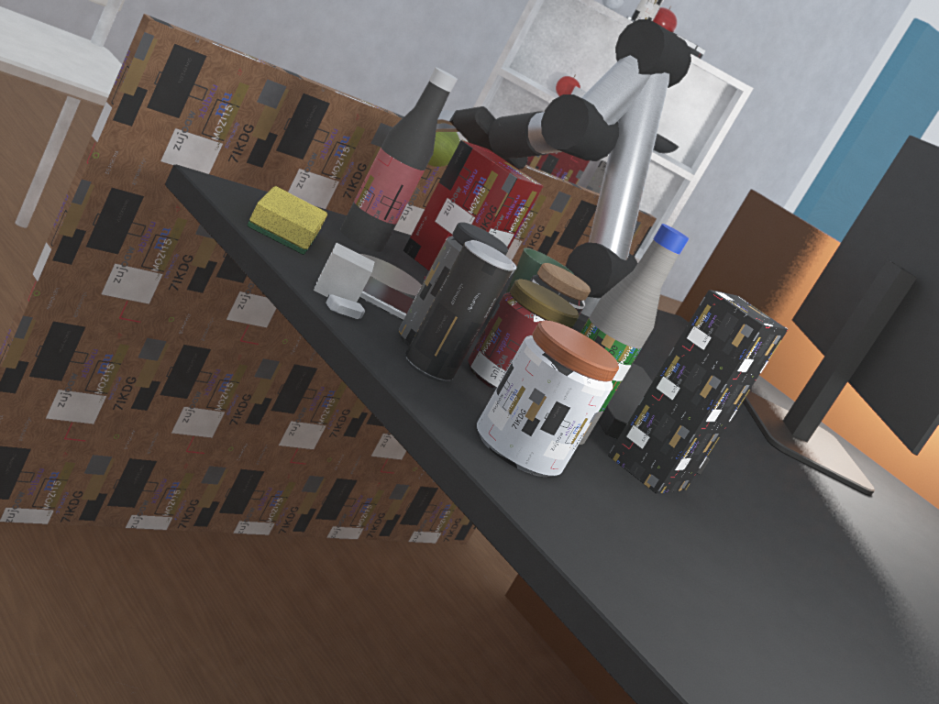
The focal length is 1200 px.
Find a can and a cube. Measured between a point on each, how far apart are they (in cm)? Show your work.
Can: pixel (458, 311), depth: about 113.6 cm
Cube: pixel (344, 274), depth: about 122.2 cm
Difference in the image plane: about 12.4 cm
Depth difference = 122.2 - 113.6 = 8.6 cm
Straight-line distance = sqrt(difference in the image plane^2 + depth difference^2) = sqrt(12.4^2 + 8.6^2) = 15.1 cm
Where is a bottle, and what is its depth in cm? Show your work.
Position in the image: (397, 168)
Edge pixels: (359, 243), (446, 73)
Apparent size = sqrt((446 - 359)^2 + (243 - 73)^2) = 191 px
Actual size: about 23.1 cm
Depth = focal length * actual size / apparent size = 1200 * 23.1 / 191 = 145.1 cm
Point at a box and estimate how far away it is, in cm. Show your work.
Position in the image: (697, 391)
Edge pixels: (639, 480), (751, 305)
Apparent size = sqrt((751 - 639)^2 + (480 - 305)^2) = 208 px
Actual size: about 20.5 cm
Depth = focal length * actual size / apparent size = 1200 * 20.5 / 208 = 118.3 cm
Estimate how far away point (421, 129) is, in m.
1.44
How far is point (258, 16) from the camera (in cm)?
423.2
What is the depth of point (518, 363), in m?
1.06
